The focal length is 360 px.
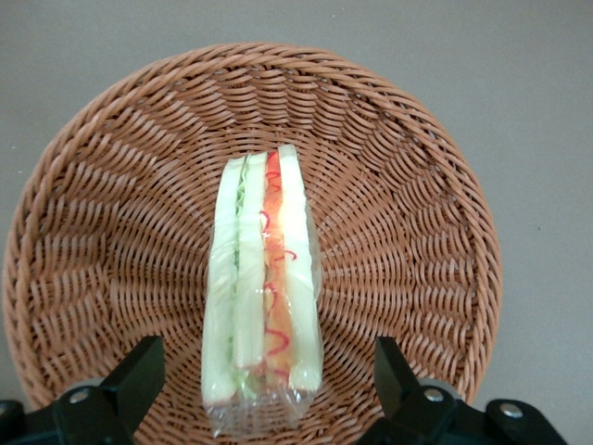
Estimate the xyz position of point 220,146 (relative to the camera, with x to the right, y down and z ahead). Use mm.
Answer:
(-54, -55, 248)

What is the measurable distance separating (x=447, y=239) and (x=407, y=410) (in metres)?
0.156

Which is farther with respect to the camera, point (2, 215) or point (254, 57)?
point (2, 215)

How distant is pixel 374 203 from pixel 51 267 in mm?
213

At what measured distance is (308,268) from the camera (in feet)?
0.543

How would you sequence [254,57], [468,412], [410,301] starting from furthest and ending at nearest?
[410,301]
[254,57]
[468,412]

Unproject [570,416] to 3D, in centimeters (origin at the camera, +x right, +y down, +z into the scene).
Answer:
(21.8, 15.2, 28.9)

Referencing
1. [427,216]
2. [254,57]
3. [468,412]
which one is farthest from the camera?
[427,216]

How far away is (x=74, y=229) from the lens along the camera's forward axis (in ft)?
0.739

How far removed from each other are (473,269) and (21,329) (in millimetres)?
270

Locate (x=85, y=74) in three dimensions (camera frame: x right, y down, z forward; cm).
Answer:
(-15.1, -10.8, 25.2)

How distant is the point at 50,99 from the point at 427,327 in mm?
309

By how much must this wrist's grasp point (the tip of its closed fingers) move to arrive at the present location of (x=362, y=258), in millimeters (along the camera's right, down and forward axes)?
(58, -30, 93)

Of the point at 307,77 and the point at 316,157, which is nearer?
the point at 307,77

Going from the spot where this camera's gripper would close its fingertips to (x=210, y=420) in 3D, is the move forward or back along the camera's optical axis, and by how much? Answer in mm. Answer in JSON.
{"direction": "back", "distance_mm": 27}

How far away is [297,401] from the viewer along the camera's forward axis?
142 millimetres

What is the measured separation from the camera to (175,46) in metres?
0.256

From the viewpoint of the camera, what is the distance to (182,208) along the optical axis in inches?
9.80

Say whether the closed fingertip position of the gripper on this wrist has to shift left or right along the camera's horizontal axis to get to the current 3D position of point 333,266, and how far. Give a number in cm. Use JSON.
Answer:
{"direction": "right", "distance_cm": 3.7}

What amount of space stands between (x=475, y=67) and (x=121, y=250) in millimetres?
293

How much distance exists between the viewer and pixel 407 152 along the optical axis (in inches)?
8.95

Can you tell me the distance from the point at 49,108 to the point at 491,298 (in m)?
0.322

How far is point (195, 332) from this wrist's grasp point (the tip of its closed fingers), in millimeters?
113

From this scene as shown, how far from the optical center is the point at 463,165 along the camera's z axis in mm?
212

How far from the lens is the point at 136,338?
0.830ft

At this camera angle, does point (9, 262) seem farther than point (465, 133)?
No

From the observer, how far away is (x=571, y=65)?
0.904ft
